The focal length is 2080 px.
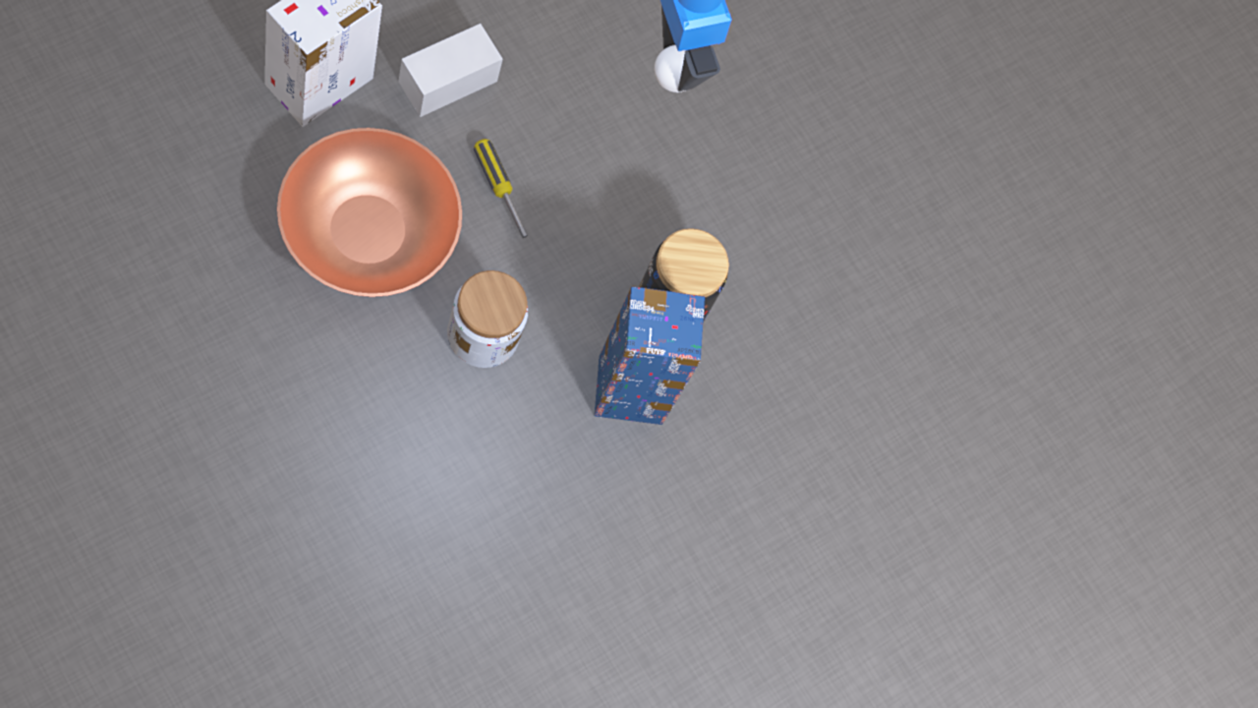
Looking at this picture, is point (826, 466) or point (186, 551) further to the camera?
point (826, 466)

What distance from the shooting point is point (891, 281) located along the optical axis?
89.01 inches

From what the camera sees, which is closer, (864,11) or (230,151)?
(230,151)

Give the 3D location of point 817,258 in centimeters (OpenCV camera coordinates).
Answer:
(20.4, -10.4, 225.5)

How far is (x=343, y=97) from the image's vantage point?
2.219 meters

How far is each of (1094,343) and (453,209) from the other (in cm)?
71.5

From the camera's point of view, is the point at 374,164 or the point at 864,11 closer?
the point at 374,164

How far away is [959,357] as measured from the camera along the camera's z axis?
7.360 ft

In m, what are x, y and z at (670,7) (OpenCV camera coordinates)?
(0.036, -0.300, 1.803)

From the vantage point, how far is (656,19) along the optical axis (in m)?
2.323

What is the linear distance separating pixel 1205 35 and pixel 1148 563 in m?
0.656

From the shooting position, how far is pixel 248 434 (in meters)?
2.077

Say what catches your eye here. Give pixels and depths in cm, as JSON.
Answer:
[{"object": "jar", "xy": [487, 319], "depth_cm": 206.2}, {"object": "bowl", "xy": [370, 211], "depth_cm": 217.8}]

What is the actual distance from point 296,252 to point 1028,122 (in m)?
0.844

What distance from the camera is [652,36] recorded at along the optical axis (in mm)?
2314

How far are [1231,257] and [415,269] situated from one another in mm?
922

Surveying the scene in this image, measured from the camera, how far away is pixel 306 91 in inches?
83.85

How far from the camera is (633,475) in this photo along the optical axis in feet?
6.997
